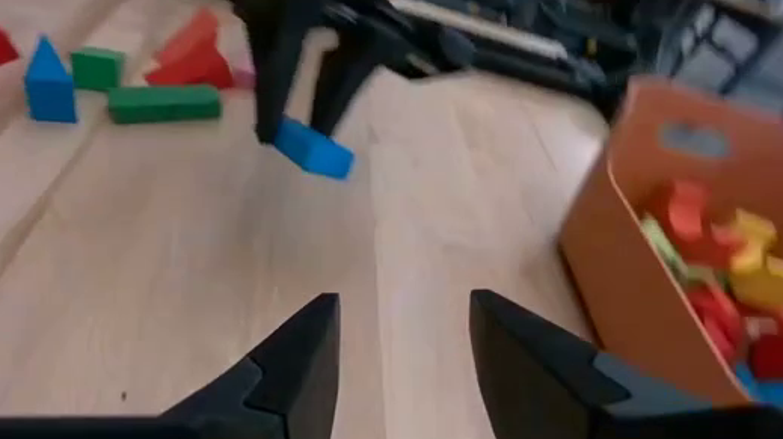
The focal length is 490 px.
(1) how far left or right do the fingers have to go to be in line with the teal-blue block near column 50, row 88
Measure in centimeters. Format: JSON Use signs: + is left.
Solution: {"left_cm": 19.5}
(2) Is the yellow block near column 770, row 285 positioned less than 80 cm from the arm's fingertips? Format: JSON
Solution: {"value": true}
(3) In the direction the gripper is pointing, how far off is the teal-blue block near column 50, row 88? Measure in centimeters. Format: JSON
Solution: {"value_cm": 21.0}
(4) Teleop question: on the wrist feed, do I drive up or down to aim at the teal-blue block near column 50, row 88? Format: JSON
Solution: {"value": "up"}
